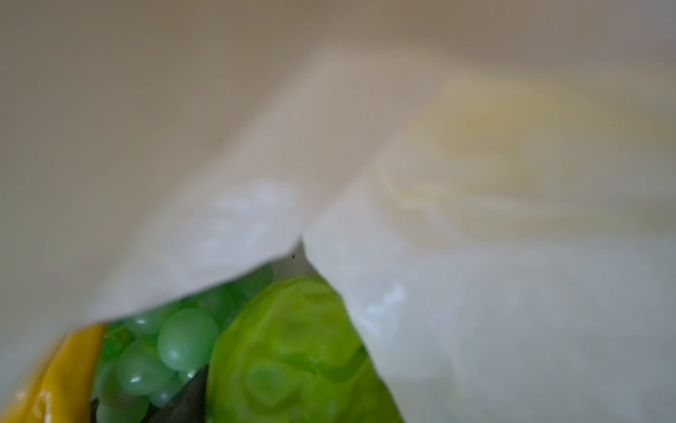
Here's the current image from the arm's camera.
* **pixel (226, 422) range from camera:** 6.6 cm.
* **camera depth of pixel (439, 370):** 8.5 cm.
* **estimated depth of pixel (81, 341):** 7.5 cm.
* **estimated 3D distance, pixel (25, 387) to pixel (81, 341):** 1.5 cm.
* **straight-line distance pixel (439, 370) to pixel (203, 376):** 7.4 cm.
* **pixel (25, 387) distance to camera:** 6.6 cm.
